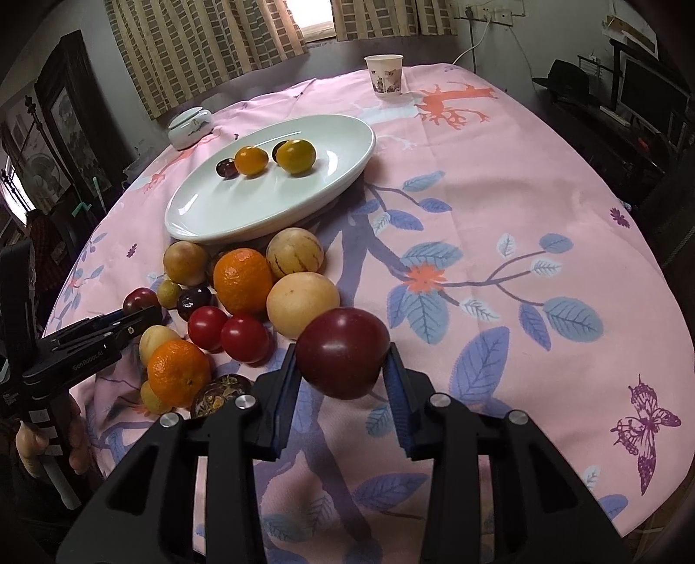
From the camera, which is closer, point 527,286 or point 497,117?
point 527,286

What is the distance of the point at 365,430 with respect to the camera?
12.5cm

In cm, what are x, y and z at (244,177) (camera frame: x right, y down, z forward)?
(-12.8, -13.8, 31.0)

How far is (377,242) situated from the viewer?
0.201 metres

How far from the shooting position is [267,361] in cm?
16.3

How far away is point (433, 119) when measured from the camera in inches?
11.87

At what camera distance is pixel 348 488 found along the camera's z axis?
0.304 ft

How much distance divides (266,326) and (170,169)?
530mm

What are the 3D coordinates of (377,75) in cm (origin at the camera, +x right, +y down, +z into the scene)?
(6.2, -38.5, 38.1)

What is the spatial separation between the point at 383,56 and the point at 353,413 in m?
0.579

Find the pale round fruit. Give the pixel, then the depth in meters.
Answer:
[302, 302], 0.150 meters

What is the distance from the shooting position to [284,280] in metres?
0.162

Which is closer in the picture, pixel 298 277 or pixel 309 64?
pixel 298 277

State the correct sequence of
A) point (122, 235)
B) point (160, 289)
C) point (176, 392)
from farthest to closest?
point (122, 235), point (160, 289), point (176, 392)

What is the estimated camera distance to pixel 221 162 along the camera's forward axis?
0.996ft

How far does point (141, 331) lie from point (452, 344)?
23.2 centimetres

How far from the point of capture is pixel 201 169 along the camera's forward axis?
319 millimetres

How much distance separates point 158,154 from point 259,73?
24.91 inches
